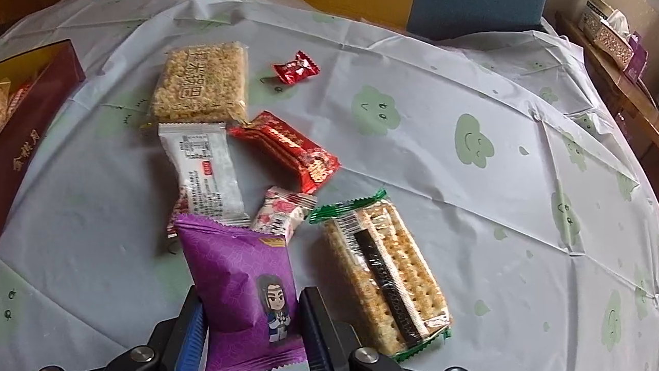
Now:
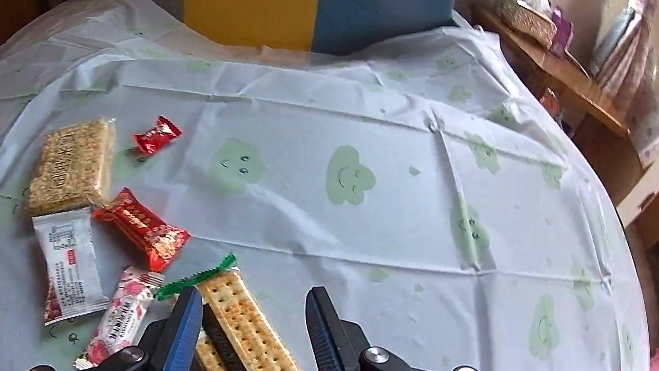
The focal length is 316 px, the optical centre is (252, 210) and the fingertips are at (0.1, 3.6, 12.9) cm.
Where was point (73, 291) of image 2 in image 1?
[209, 202]
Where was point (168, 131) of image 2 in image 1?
[307, 66]
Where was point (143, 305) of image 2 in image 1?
[292, 226]
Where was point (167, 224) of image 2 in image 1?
[320, 147]
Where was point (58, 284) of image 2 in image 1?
[192, 193]
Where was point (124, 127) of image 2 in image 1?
[257, 57]
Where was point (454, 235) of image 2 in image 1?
[554, 215]
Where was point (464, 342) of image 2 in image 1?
[560, 311]
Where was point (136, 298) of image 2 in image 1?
[288, 215]
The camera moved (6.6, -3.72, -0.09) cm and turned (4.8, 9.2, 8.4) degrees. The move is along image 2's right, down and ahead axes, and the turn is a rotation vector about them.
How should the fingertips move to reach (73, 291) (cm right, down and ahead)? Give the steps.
Same point in image 1: (209, 202)
Lens distortion: too large to triangulate
Estimated depth: about 18.3 cm
Right of the camera: about -12.1 cm
Down from the camera: about 5.4 cm
From the fingertips = (right, down, depth) - fingertips = (-12.1, 5.4, 18.3) - (0.1, 3.6, 12.9) = (-12.2, 1.8, 5.4) cm
If I closed now, would that point be between the fingertips? no
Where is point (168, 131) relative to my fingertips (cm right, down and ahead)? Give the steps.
Same point in image 1: (307, 66)
Lens distortion: too large to triangulate
Estimated depth: about 27.7 cm
Right of the camera: about -7.8 cm
Down from the camera: about -7.3 cm
From the fingertips = (right, down, depth) - fingertips = (-7.8, -7.3, 27.7) - (0.1, 3.6, 12.9) = (-7.9, -10.9, 14.8) cm
If I closed now, would that point be between the fingertips? no
